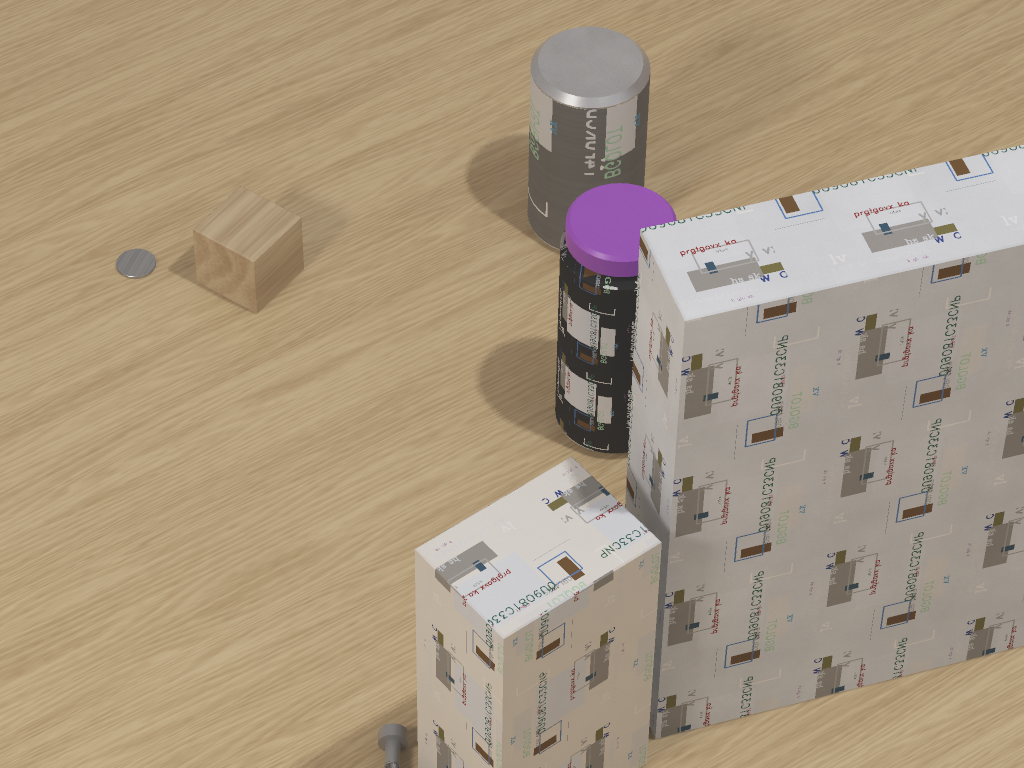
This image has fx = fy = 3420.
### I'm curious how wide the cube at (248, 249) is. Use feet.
The width of the cube at (248, 249) is 0.2 feet.

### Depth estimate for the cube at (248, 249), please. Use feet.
The cube at (248, 249) appears at a camera distance of 6.2 feet.

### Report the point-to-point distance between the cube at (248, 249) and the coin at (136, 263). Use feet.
The cube at (248, 249) and the coin at (136, 263) sit about 0.3 feet from each other.

